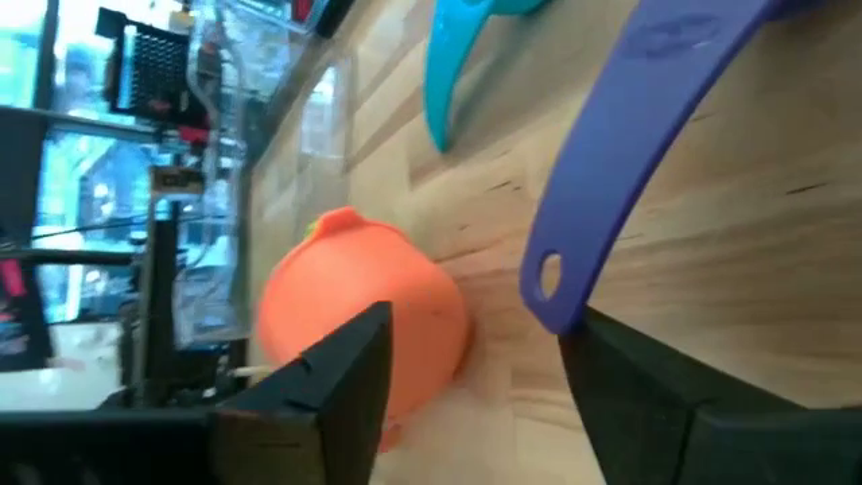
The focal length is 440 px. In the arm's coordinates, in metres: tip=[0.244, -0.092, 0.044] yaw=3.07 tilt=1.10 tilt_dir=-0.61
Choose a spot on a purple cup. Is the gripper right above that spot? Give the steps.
Purple cup: at (647, 121)
Where the gripper would land: (627, 312)
Gap right in the image ≈ 0.046 m
Gap up in the image ≈ 0.035 m
Image right, in the arm's axes = (cos(yaw), sin(yaw)) = (cos(3.07), sin(3.07)) = (-0.997, 0.072)
Image up, in the arm's axes = (-sin(yaw), cos(yaw)) = (-0.072, -0.997)
Move = gap right · image right + gap up · image up = 0.046 · (-0.997, 0.072) + 0.035 · (-0.072, -0.997) = (-0.048, -0.032) m
Target = tip + move = (0.244, -0.092) + (-0.048, -0.032) = (0.196, -0.124) m
Length of the move = √((-0.048)² + (-0.032)²) = 0.058 m
Lined up (within 0.02 m)? 0.058 ≥ 0.02, so no
